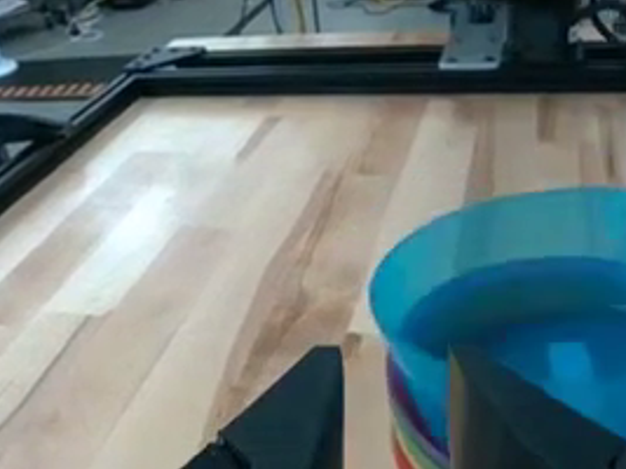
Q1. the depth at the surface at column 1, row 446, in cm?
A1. 35

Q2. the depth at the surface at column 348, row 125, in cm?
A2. 62

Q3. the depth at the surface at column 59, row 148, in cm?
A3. 61

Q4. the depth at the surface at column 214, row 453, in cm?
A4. 7

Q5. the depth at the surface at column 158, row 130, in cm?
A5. 65

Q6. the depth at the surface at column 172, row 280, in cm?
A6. 45

